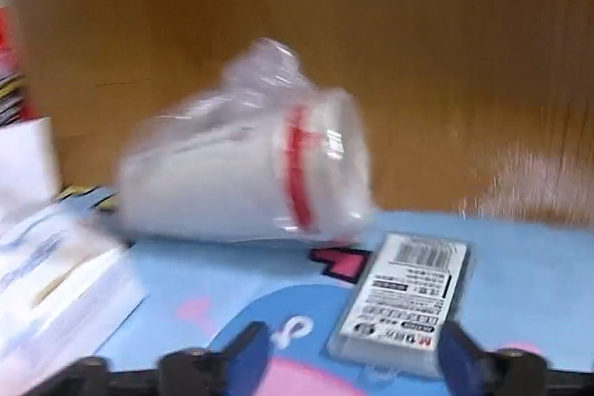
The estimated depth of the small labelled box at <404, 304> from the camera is 23.4 centimetres.
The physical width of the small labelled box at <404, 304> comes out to 5.4 centimetres.
